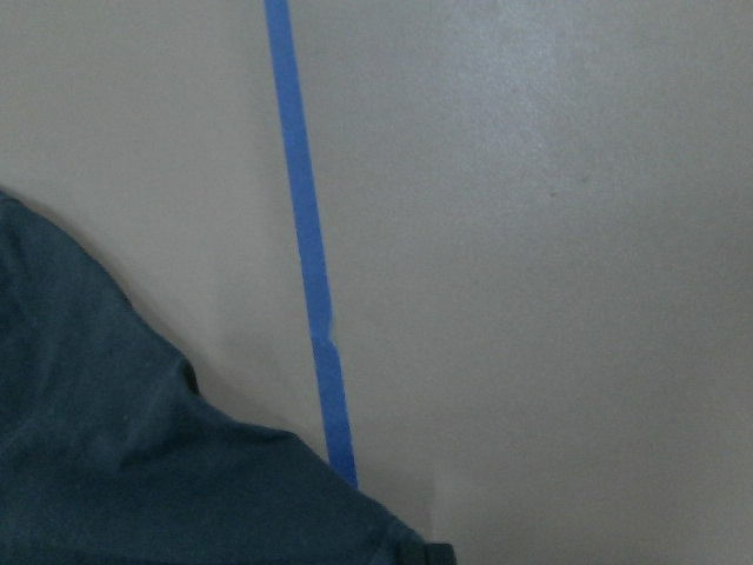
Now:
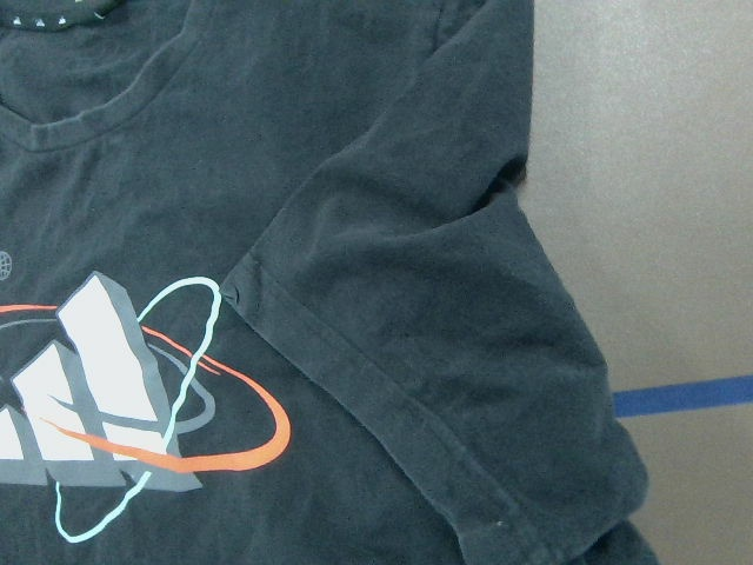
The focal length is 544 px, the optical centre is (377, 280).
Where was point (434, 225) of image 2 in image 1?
out of view
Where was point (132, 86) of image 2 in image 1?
out of view
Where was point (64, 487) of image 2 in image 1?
out of view
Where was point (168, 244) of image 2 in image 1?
out of view
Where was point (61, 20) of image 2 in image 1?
out of view
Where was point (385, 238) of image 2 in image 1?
out of view
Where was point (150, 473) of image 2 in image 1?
out of view
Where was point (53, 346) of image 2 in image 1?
out of view
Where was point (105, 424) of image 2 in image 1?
out of view
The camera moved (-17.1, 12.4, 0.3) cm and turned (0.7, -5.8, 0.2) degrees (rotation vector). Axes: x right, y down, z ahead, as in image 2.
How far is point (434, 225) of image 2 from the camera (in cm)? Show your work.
In image 1: out of view, so can't triangulate
Depth ≈ 22.6 cm
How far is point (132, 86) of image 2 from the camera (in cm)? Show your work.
In image 1: out of view, so can't triangulate
Depth ≈ 29.9 cm
